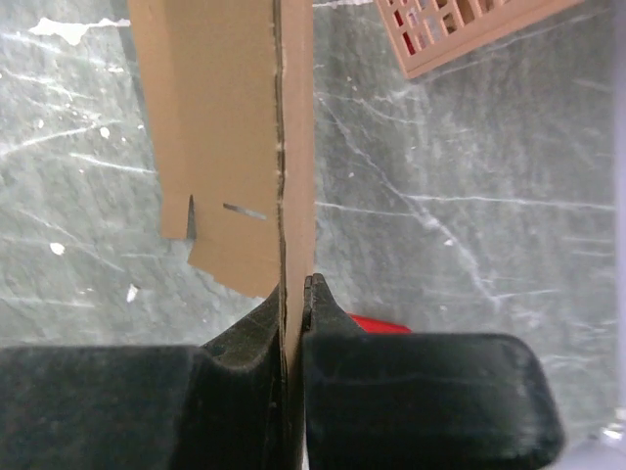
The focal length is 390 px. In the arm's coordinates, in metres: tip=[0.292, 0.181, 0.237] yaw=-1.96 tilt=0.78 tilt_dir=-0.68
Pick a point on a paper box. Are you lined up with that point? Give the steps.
Paper box: pixel (229, 138)
Where the gripper would land, going straight down: (262, 227)
Offset right in the picture ≈ -0.023 m
Offset up in the picture ≈ 0.066 m
Picture right, in the arm's axes = (cos(yaw), sin(yaw)) = (cos(-1.96), sin(-1.96)) = (-0.379, -0.925)
Picture up, in the arm's axes = (-sin(yaw), cos(yaw)) = (0.925, -0.379)
Move = offset right × picture right + offset up × picture up = -0.023 × (-0.379, -0.925) + 0.066 × (0.925, -0.379) = (0.070, -0.004) m
New position = tip + move = (0.292, 0.181) + (0.070, -0.004) = (0.362, 0.177) m
Length of the move = √(0.070² + (-0.004)²) = 0.070 m
Lined up (within 0.02 m)? 0.070 ≥ 0.02, so no
